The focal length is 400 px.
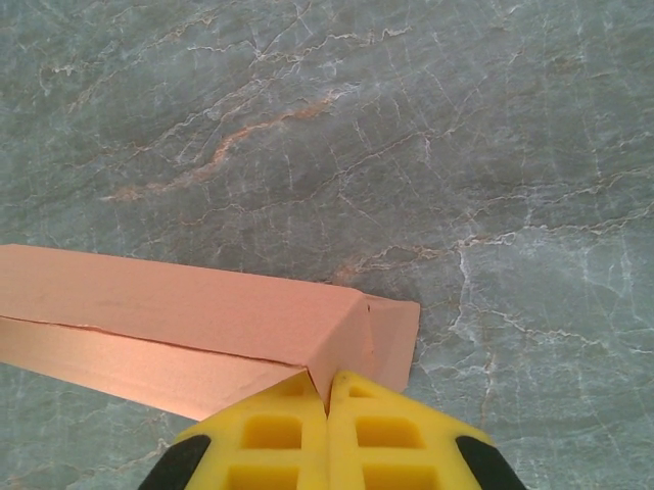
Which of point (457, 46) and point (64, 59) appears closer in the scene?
point (457, 46)

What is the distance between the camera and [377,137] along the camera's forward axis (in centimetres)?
22.3

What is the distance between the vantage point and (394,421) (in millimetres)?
70

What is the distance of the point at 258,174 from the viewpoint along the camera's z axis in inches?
9.57

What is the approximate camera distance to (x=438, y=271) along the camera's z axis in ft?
0.666

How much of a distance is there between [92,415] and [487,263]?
26.1cm

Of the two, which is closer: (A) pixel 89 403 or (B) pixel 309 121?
(B) pixel 309 121

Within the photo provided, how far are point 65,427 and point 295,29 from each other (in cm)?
29.9

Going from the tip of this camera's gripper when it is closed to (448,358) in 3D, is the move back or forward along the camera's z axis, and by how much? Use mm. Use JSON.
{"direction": "forward", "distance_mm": 103}

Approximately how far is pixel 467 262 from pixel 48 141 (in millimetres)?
317

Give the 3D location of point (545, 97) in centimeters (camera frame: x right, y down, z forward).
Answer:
(10.7, -7.2, 19.9)

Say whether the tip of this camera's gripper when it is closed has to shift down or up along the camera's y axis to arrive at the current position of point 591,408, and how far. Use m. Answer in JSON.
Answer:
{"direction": "down", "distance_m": 0.039}

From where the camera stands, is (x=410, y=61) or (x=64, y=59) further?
(x=64, y=59)

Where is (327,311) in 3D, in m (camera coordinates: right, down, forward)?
(-0.001, 0.018, 0.102)

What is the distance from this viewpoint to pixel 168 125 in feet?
0.886

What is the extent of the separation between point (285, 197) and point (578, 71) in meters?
0.165

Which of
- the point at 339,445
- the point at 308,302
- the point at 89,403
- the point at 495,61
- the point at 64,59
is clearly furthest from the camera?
the point at 64,59

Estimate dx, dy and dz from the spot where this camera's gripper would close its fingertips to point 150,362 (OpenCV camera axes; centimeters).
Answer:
(-4.9, -0.2, 1.4)

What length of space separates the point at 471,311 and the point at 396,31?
16.2 centimetres

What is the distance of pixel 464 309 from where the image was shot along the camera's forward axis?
197mm

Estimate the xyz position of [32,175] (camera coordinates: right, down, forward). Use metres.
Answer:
(-0.230, -0.051, 0.305)

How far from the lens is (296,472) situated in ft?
0.185

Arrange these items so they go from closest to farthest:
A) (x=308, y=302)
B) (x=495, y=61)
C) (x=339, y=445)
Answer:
(x=339, y=445)
(x=308, y=302)
(x=495, y=61)

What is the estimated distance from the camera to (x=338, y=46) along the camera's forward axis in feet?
0.781

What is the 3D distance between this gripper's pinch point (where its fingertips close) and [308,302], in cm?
2.4

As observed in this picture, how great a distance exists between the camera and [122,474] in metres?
0.244

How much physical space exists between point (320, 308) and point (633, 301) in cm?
15.5
